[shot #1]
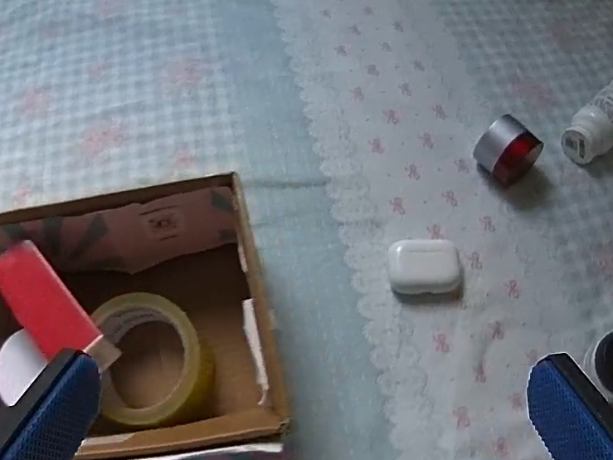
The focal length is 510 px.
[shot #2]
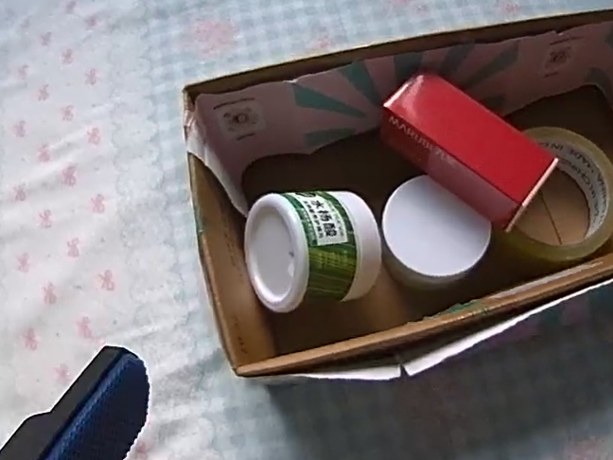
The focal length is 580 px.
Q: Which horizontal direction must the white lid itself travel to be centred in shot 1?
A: Right
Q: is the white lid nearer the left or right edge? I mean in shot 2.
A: Right
